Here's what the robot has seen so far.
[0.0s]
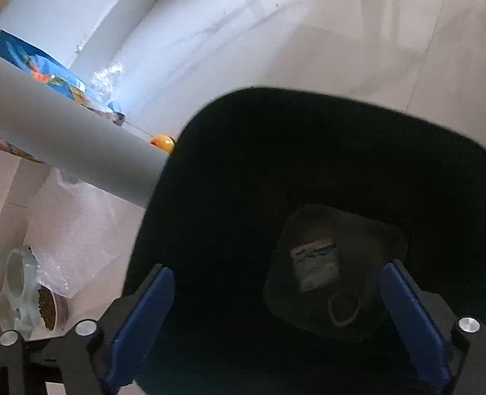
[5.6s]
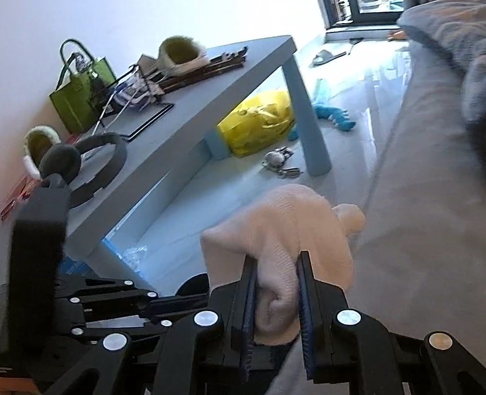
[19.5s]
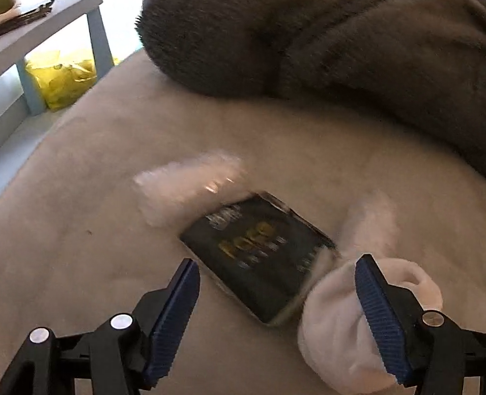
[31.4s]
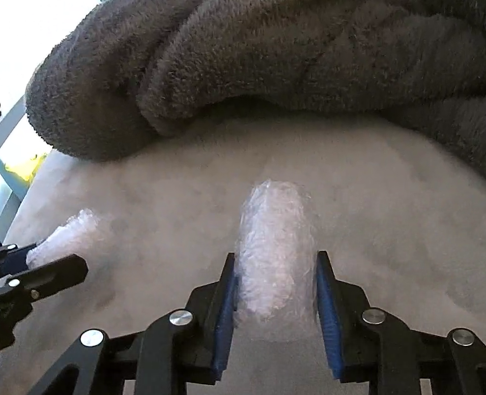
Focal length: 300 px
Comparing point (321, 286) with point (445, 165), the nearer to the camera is point (321, 286).
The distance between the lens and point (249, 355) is 13.6 cm.
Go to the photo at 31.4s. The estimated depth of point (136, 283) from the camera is 18.1 cm.
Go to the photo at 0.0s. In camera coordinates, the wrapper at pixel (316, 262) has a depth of 39.1 cm.
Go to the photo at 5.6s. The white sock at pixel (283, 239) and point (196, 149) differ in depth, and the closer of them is the white sock at pixel (283, 239).
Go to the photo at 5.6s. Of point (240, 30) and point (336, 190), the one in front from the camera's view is point (336, 190).
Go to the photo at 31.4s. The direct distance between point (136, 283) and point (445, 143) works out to 23.6 cm.
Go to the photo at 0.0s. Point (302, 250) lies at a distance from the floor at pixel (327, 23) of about 41.8 cm.
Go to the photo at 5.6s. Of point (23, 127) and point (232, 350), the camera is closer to point (232, 350).
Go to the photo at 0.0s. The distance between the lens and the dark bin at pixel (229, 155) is 23.2 cm.
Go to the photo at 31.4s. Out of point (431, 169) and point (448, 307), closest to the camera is point (448, 307).
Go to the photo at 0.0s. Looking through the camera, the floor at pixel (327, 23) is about 48.7 cm away.
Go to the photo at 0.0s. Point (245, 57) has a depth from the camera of 53.2 cm.
